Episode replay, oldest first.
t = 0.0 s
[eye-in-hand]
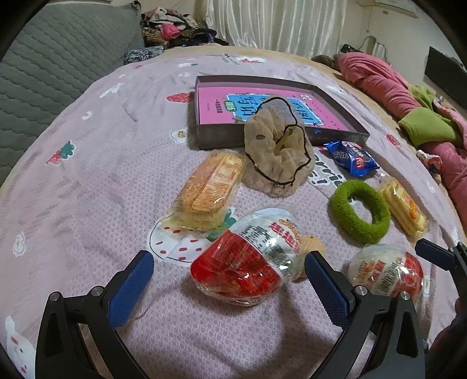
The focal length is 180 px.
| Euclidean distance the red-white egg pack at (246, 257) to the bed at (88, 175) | 210mm. |
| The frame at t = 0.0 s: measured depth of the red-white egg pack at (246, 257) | 91mm. |
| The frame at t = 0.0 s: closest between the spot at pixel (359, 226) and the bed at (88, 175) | The spot at pixel (359, 226). |
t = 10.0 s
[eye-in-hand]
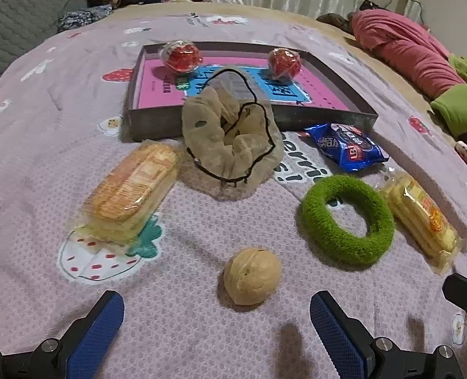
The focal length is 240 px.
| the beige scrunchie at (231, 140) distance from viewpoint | 195mm. |
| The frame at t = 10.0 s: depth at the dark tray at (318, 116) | 259mm. |
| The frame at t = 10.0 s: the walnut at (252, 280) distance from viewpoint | 125mm. |
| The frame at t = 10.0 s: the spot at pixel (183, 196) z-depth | 176mm. |
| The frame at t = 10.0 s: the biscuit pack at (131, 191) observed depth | 146mm. |
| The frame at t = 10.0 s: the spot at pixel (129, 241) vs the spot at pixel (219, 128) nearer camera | The spot at pixel (129, 241). |
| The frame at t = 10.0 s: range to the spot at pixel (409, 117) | 370mm. |
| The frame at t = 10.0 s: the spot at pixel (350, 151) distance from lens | 218mm. |
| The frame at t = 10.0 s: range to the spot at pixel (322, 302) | 95mm. |
